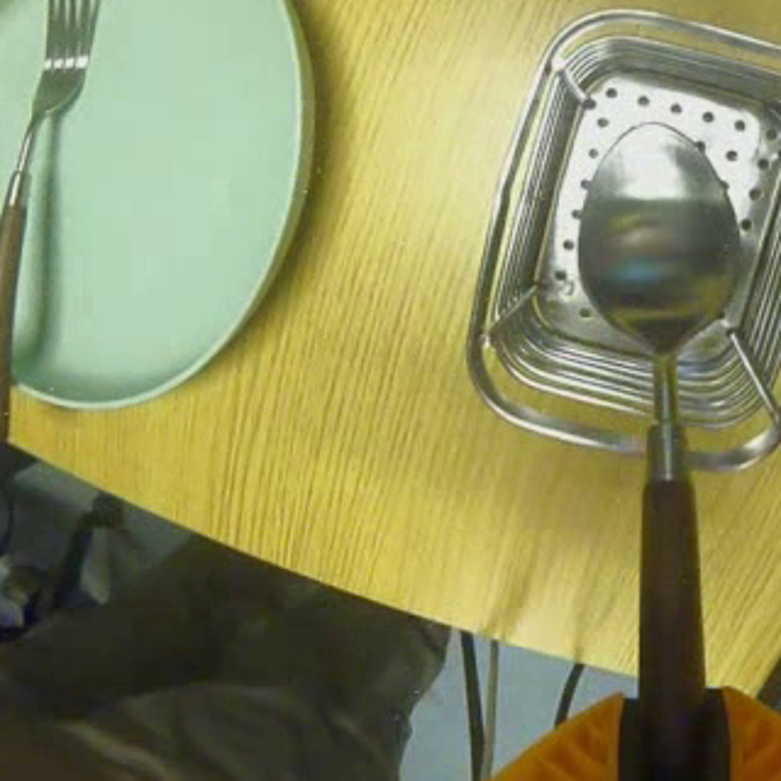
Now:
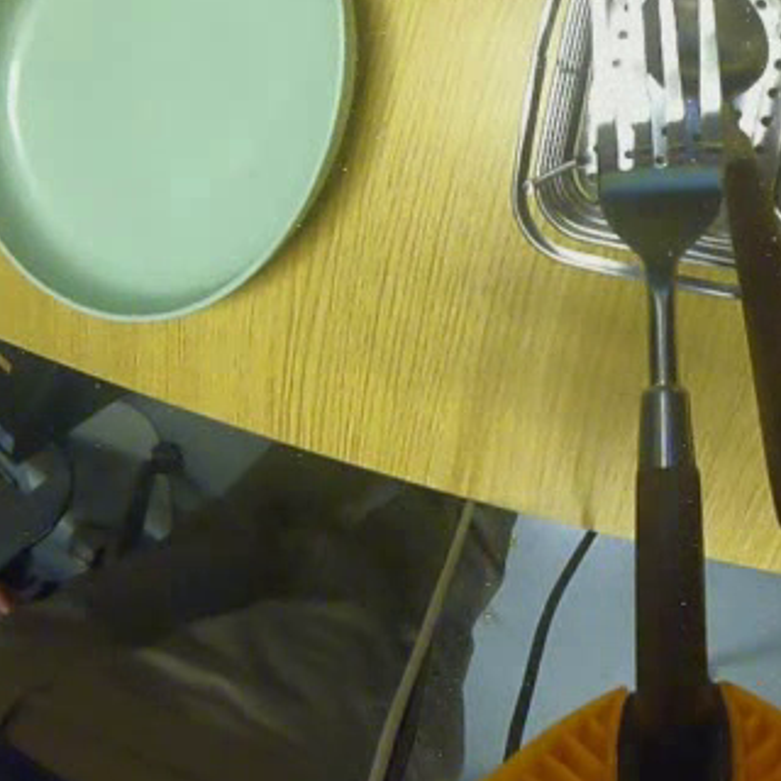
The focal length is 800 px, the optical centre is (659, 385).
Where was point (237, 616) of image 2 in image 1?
[166, 695]
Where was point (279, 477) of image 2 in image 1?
[218, 555]
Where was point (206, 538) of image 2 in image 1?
[136, 616]
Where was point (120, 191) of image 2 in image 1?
[65, 266]
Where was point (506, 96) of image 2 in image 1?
[467, 203]
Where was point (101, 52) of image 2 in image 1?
[56, 115]
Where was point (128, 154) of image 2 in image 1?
[75, 228]
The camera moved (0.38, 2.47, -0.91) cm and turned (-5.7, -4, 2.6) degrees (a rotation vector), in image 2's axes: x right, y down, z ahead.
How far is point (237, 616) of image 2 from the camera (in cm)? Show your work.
Same point in image 1: (166, 695)
Lens distortion: too large to triangulate
Depth by eye ≈ 46.6 cm
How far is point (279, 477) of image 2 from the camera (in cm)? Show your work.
Same point in image 1: (218, 555)
Lens distortion: too large to triangulate
Depth by eye ≈ 70.9 cm
